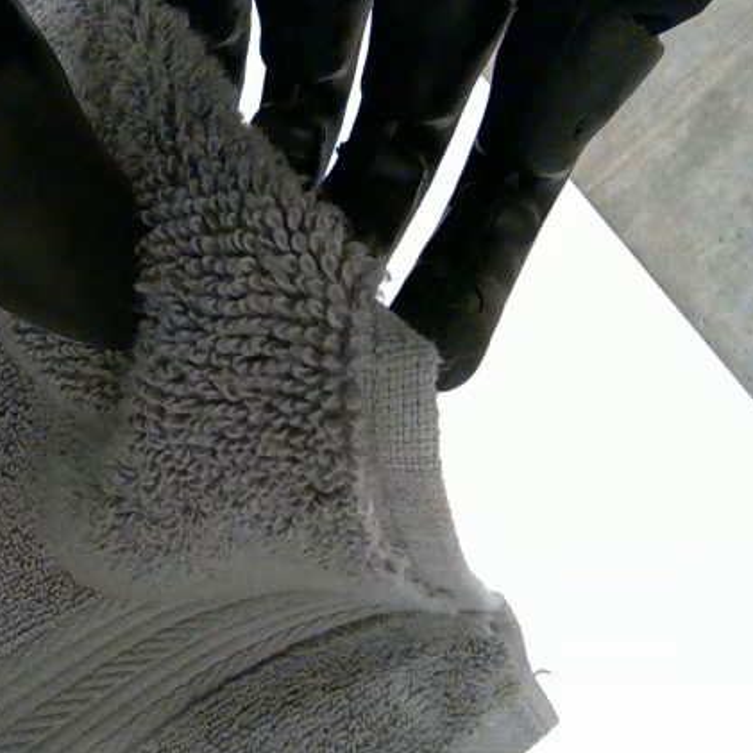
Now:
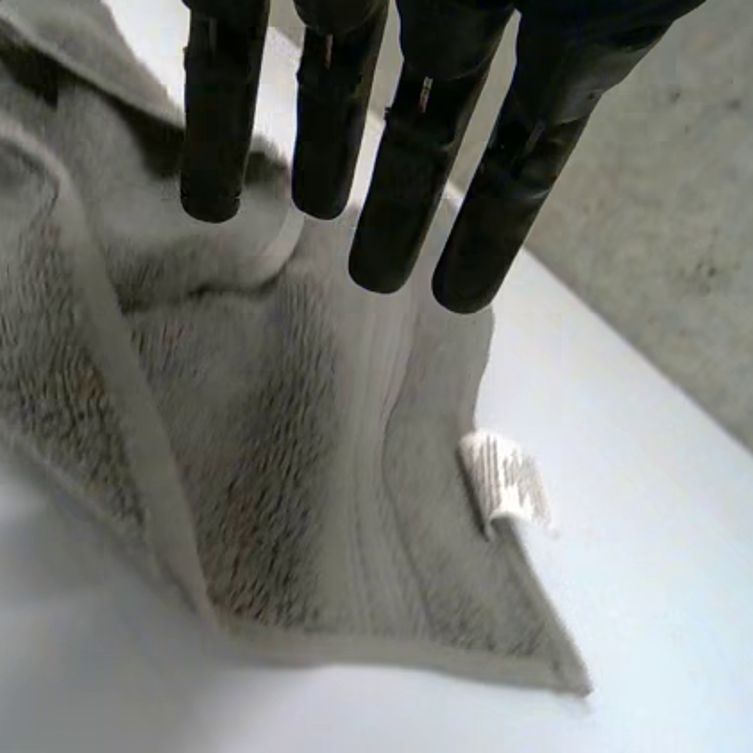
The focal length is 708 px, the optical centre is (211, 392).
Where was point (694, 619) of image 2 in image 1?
[741, 666]
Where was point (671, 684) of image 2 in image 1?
[701, 720]
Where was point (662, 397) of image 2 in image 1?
out of view
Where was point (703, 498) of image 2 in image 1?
out of view
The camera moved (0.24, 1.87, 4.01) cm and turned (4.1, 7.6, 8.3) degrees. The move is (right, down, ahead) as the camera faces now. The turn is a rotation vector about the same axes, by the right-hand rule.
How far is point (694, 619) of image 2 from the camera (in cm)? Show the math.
Match in image 1: (741, 666)
Lens distortion: small
With the camera's turn undone = (741, 666) rotated by (-4.1, -7.6, -8.3) degrees = (652, 630)
Parallax in x = 652 - 694 = -42 px
Pixels from centre = 652 - 211 = 441 px
Depth = (focal length * move right - pixels from centre * move ahead) / parallax = (708 * 0.24 - 441 * 4.01) / (-42) = (169.92 - 1768.41) / (-42) = -1598.49 / (-42) = 38.1 cm
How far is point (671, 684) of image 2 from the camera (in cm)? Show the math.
Match in image 1: (701, 720)
Lens distortion: small
With the camera's turn undone = (701, 720) rotated by (-4.1, -7.6, -8.3) degrees = (628, 688)
Parallax in x = 628 - 671 = -43 px
Pixels from centre = 628 - 211 = 417 px
Depth = (focal length * move right - pixels from centre * move ahead) / parallax = (708 * 0.24 - 417 * 4.01) / (-43) = (169.92 - 1672.17) / (-43) = -1502.25 / (-43) = 34.9 cm
